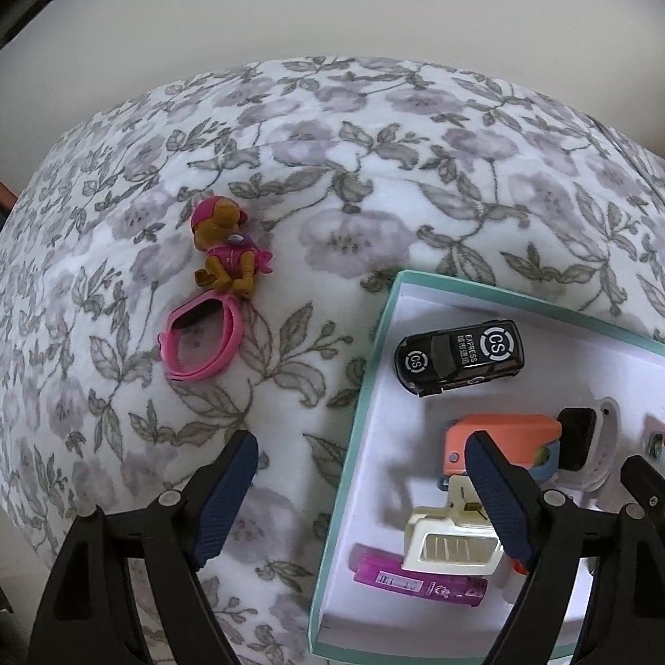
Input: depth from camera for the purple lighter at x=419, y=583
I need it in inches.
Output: 5.6 in.
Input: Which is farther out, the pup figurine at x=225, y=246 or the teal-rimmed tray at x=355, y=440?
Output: The farther one is the pup figurine.
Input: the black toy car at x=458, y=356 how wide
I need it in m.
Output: Around 0.031 m across.
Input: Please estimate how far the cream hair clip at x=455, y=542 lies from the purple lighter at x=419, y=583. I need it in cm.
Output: approx 4.1 cm
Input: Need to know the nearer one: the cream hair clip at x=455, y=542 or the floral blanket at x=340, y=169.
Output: The cream hair clip is nearer.
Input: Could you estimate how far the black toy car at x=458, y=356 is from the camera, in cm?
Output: Somewhere near 15.4 cm.
